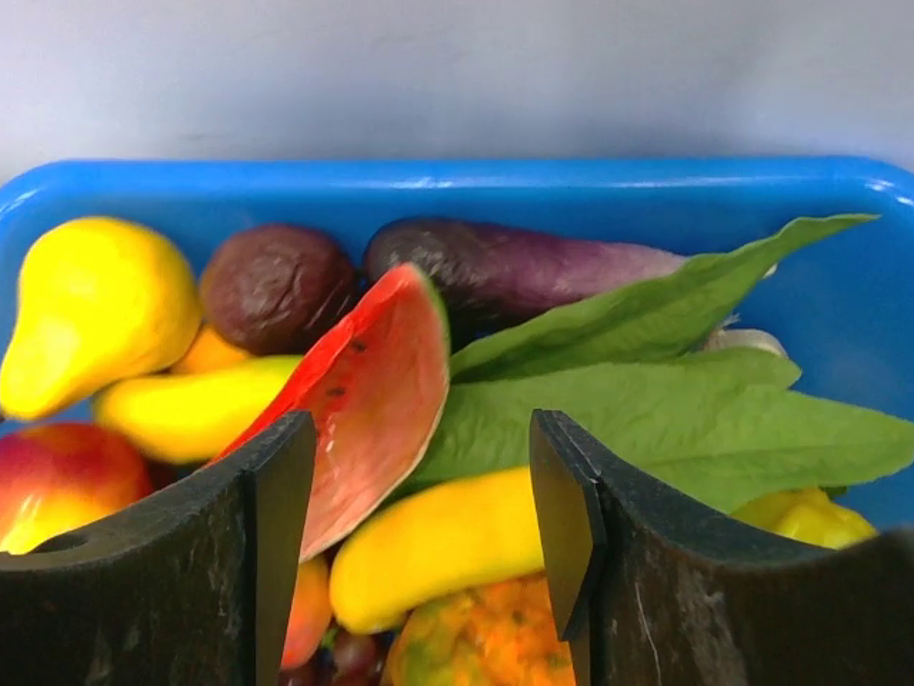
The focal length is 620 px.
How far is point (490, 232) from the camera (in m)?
0.24
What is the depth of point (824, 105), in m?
0.21
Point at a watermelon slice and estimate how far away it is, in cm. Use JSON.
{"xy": [369, 379], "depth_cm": 18.6}
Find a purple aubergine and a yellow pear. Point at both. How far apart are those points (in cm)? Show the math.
Purple aubergine: at (507, 272), depth ≈ 23.3 cm
Yellow pear: at (107, 289), depth ≈ 24.1 cm
Offset across the image ≈ 15.6 cm
Depth offset = 24.1 − 23.3 = 0.8 cm
Straight-line distance = √(offset across the image² + depth offset²) = √(15.6² + 0.8²) = 15.6 cm
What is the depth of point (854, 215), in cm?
22.3
